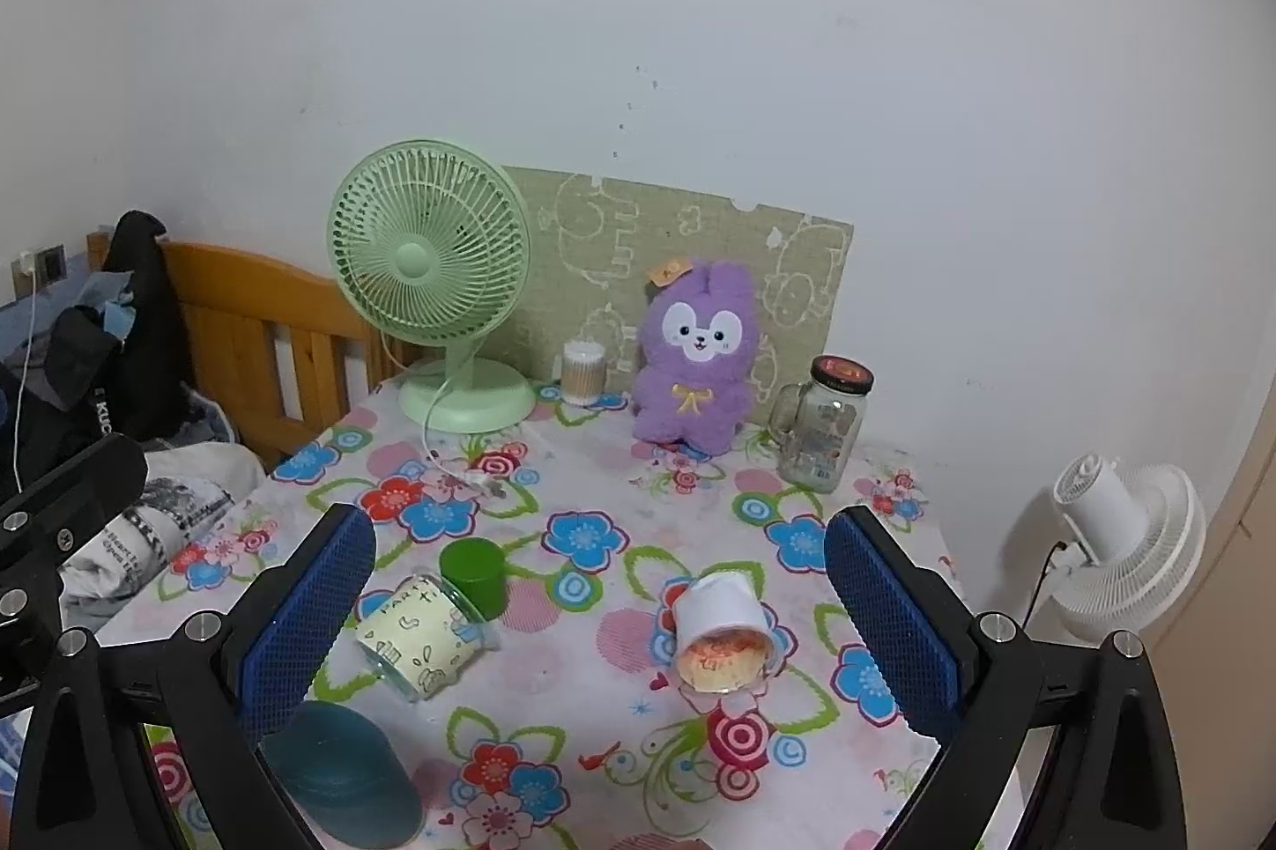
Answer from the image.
What's smaller in real life, the fuzzy purple plush rabbit or the pale yellow paper label? Answer: the pale yellow paper label
In the photo, does the pale yellow paper label lie right or left of the dark lid located at x=842, y=375? Answer: left
Can you tell whether the white paper cup located at x=718, y=625 is farther from the camera or closer to it than the fuzzy purple plush rabbit? Answer: closer
